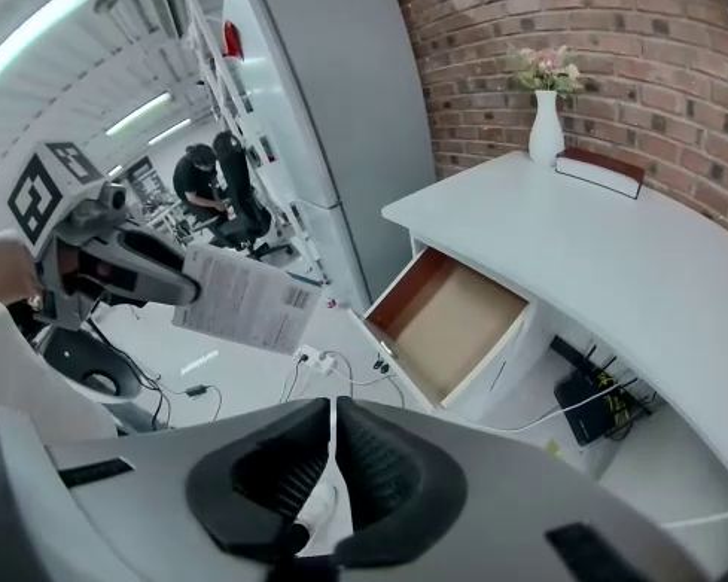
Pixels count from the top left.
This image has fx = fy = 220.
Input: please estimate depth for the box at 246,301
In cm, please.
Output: 20.1 centimetres
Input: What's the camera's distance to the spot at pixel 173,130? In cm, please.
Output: 290.6 centimetres
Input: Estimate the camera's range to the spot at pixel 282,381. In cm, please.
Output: 117.2 centimetres
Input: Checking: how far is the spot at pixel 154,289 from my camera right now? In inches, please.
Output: 5.6 inches
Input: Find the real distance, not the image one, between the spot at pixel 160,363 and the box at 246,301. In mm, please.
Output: 2142 millimetres
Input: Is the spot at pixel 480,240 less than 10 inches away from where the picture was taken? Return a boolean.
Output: False
